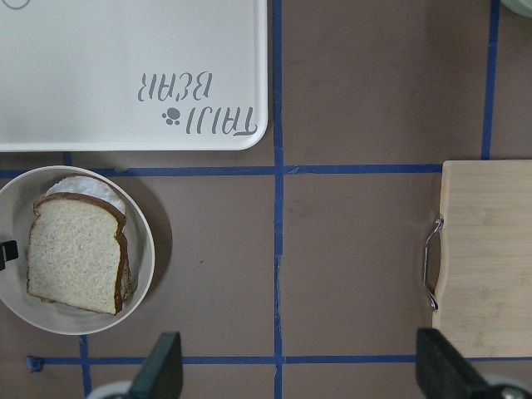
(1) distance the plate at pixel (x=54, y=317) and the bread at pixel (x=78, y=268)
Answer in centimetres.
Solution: 8.8
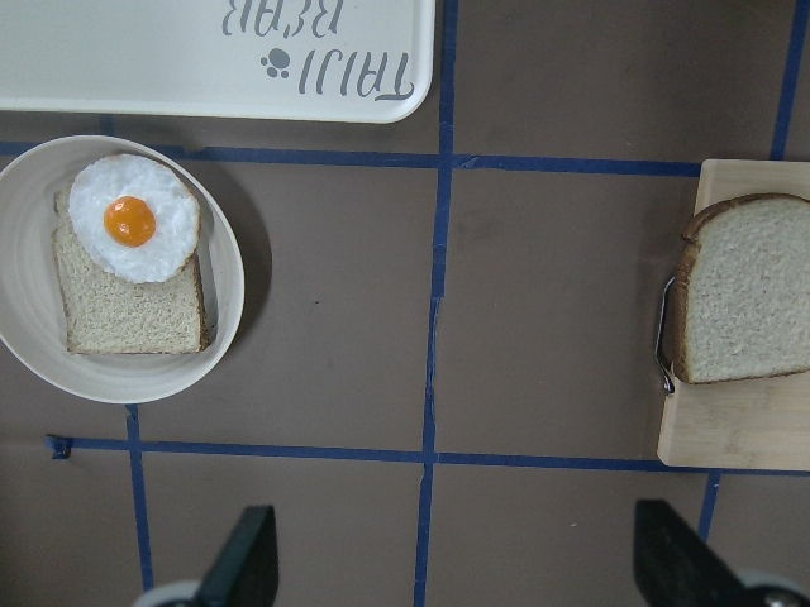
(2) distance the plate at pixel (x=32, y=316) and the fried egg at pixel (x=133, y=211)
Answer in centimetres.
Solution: 12.9
